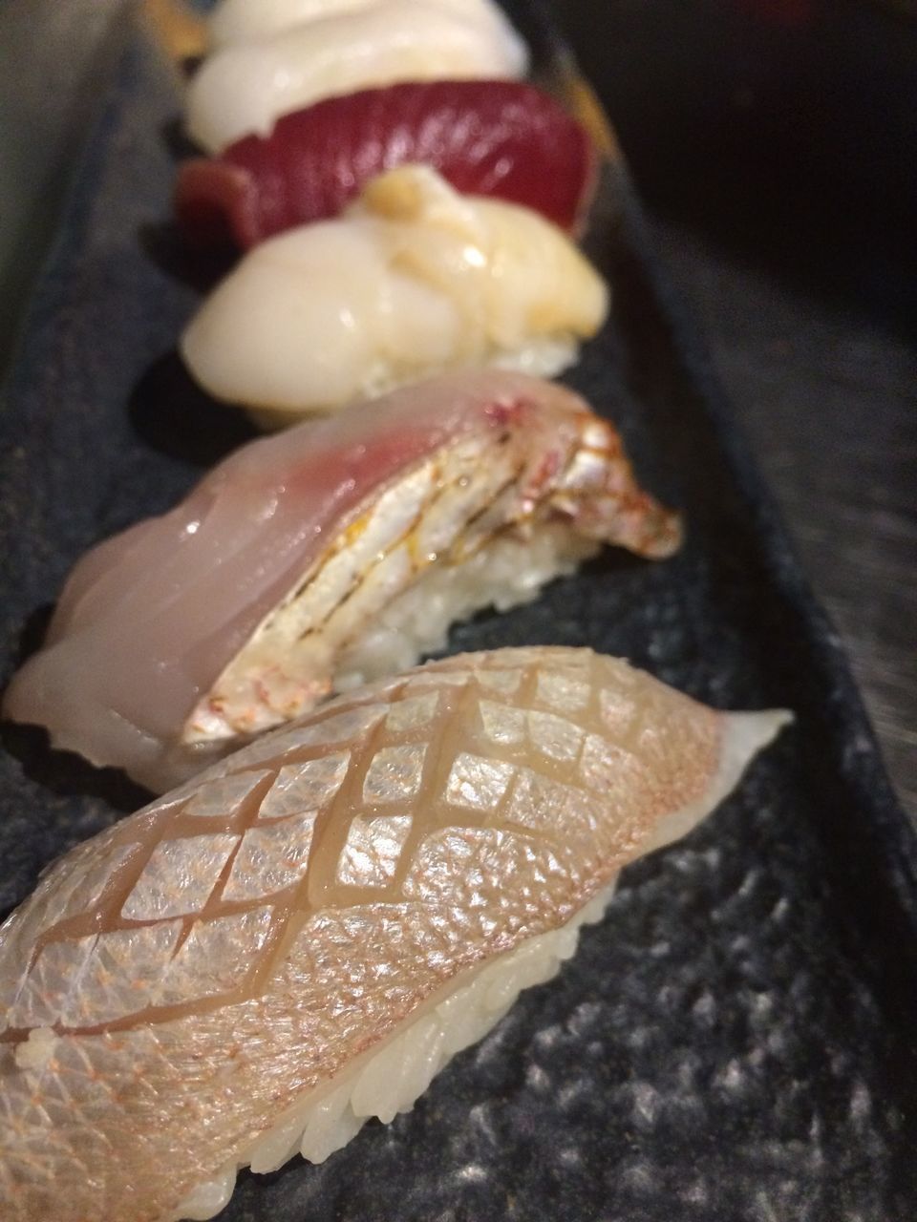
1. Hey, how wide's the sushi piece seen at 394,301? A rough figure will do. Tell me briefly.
Around 3 centimetres, I'd say.
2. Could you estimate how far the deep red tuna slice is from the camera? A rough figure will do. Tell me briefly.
The deep red tuna slice sits about 22 centimetres away.
